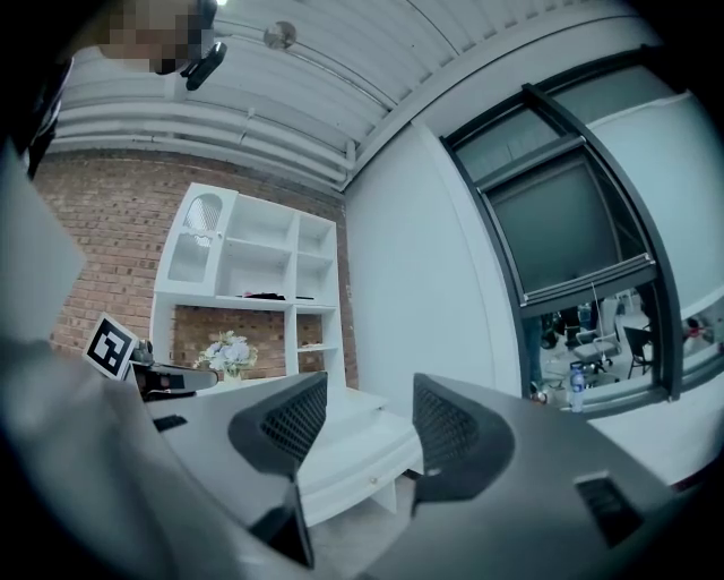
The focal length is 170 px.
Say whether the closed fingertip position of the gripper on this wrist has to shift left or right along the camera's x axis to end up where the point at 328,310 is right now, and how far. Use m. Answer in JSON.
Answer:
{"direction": "left", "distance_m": 0.233}

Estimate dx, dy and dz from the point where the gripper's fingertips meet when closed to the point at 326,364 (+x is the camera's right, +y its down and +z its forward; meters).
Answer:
(-0.258, 0.468, 0.998)

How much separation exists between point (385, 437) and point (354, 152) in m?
2.149

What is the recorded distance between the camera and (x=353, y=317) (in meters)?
1.468

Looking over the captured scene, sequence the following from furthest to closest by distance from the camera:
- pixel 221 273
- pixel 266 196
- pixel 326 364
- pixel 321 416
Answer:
pixel 266 196, pixel 326 364, pixel 221 273, pixel 321 416

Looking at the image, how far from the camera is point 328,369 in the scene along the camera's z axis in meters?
1.075

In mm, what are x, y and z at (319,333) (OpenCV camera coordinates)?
(-344, 343, 1252)

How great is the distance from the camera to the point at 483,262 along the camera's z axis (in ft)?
2.313

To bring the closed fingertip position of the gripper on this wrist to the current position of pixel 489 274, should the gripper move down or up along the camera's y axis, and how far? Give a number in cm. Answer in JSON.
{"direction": "up", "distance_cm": 11.6}

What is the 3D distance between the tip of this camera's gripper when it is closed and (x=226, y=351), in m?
0.573

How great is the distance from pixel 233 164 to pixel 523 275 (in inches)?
92.06

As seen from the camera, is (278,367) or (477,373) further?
(278,367)

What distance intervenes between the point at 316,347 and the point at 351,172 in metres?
1.617

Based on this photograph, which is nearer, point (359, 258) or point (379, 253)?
point (379, 253)

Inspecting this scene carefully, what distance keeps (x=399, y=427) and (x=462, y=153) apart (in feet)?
6.591

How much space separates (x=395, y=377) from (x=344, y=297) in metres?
0.778

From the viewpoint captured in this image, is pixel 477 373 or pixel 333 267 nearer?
pixel 477 373

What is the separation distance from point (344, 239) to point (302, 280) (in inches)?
27.22

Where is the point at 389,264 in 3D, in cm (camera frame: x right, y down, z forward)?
(17.8, -17.1, 120.3)

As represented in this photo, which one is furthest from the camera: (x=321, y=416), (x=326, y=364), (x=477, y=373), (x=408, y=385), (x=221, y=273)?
(x=326, y=364)

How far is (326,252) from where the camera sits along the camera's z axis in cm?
126.9

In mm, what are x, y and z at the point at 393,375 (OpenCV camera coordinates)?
(188, 578, 1056)

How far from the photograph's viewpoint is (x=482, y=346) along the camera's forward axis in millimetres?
672

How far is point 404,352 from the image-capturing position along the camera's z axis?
1011mm

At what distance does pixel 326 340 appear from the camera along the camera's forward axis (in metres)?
1.131

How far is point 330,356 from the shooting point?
106.7cm

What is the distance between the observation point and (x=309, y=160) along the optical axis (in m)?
1.258
